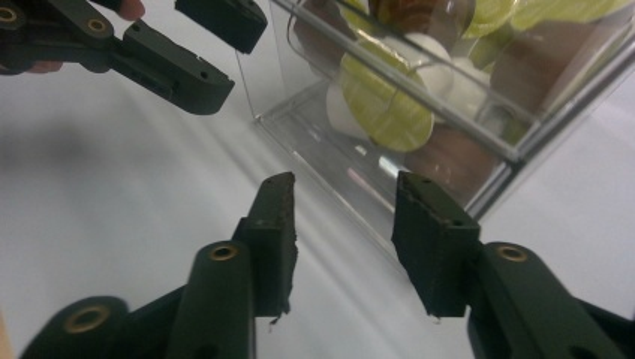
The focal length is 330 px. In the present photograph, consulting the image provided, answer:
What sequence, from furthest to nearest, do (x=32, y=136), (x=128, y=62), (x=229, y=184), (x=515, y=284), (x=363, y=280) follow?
(x=32, y=136) → (x=229, y=184) → (x=363, y=280) → (x=128, y=62) → (x=515, y=284)

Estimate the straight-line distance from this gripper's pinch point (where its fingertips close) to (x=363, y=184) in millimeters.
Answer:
95

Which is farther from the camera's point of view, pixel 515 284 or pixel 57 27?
pixel 57 27

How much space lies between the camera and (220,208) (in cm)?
19.9

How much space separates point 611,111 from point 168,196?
311 mm

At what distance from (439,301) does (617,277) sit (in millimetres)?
159

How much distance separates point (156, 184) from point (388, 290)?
0.515 ft

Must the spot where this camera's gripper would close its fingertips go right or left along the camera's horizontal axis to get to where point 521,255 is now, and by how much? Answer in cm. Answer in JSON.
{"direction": "right", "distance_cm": 3.5}

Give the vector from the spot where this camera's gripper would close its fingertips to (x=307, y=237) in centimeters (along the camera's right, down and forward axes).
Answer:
(-1.4, 2.7, 7.5)

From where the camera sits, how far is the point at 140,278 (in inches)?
6.96

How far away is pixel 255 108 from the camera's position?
24.4 cm

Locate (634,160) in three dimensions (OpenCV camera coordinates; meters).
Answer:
(0.204, -0.012, 0.208)

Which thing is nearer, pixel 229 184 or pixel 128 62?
pixel 128 62

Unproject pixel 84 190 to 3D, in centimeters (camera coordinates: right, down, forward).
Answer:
(-15.1, 0.8, 21.0)

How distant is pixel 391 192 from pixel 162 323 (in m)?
0.158

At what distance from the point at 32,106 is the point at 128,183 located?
124mm

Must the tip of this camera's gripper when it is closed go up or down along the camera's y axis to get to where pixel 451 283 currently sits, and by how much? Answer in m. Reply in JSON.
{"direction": "down", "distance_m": 0.018}

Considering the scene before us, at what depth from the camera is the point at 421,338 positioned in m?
0.157

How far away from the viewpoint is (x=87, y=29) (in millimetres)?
104

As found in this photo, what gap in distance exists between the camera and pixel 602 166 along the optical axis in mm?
206

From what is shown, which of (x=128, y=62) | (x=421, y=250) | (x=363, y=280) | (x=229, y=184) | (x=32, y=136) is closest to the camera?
(x=421, y=250)

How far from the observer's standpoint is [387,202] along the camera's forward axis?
0.647ft

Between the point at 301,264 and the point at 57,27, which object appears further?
the point at 301,264

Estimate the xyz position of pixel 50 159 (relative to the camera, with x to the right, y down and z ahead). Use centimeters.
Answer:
(-18.6, -1.4, 22.5)

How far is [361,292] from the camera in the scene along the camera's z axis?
0.170 meters

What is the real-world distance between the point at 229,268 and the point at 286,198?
0.092 feet

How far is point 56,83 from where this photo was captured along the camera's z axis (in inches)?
10.57
